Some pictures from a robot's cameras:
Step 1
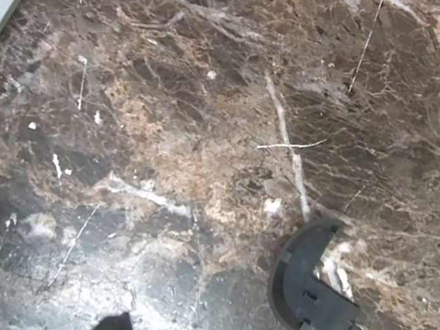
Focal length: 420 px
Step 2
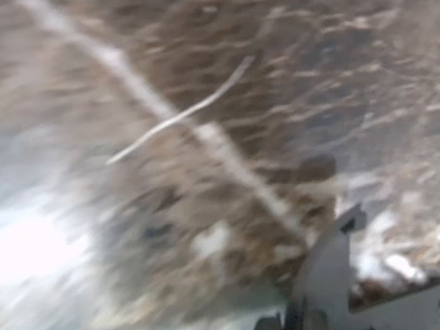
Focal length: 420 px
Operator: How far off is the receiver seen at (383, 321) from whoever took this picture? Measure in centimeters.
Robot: 11.3
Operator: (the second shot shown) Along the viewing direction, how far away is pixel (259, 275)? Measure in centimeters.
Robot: 10.7
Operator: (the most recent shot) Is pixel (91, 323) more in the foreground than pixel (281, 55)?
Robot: no
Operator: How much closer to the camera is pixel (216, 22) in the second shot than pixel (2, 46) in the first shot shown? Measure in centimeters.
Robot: 12.7
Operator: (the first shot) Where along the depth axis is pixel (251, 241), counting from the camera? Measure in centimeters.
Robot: 21.7
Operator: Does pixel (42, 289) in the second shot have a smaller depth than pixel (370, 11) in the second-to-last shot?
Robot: yes
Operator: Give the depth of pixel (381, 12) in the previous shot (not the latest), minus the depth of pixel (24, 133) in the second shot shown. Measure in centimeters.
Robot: 10.9
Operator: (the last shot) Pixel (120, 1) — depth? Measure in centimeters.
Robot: 8.1
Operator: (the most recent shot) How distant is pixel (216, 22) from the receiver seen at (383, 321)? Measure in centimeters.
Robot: 8.4
